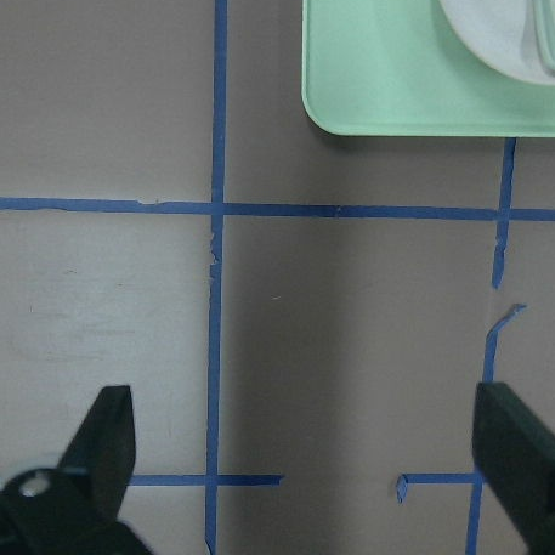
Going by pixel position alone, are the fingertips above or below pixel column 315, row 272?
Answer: below
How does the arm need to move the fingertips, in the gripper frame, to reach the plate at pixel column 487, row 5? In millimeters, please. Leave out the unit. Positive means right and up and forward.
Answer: +155, +174, +323
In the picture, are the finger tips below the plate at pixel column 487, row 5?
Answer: yes
